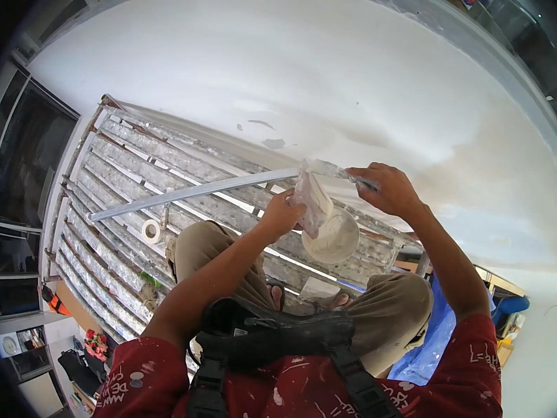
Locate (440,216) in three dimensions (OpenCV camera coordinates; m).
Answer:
(0.586, 0.025, 0.618)

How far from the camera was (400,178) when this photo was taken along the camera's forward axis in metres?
0.33

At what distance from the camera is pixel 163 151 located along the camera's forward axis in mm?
747

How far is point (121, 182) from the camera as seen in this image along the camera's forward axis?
74.4 cm

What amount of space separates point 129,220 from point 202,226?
0.61 m

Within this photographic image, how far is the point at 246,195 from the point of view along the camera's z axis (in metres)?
0.70

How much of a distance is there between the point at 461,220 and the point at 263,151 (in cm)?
85.5

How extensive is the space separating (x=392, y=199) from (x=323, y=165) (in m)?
0.17

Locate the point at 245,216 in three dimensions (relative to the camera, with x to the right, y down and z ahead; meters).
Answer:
(-0.111, 0.026, 0.710)

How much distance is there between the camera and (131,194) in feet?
2.45

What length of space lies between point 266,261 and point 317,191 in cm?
30.1

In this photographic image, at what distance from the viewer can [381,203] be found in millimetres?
347

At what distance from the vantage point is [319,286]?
25.45 inches

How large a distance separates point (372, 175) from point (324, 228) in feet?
1.11

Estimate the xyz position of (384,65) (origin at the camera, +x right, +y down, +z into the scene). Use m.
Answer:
(0.210, -0.301, 0.330)

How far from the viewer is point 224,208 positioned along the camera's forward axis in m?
0.71

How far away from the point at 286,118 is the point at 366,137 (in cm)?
24.8

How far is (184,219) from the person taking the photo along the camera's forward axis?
718 mm
